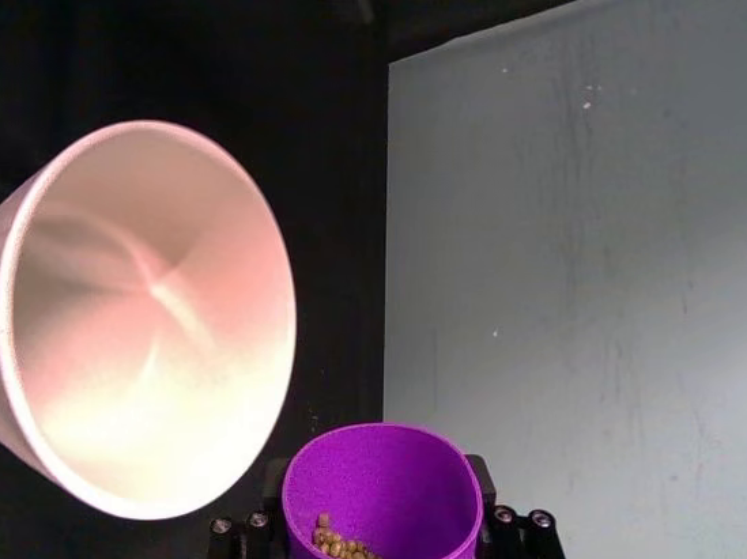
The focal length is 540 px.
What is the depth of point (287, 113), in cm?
39.6
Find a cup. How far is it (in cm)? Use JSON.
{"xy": [381, 491], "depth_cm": 16.4}
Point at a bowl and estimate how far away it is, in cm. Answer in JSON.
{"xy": [124, 323], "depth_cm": 24.9}
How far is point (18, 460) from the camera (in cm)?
21.1
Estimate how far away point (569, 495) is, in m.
0.671
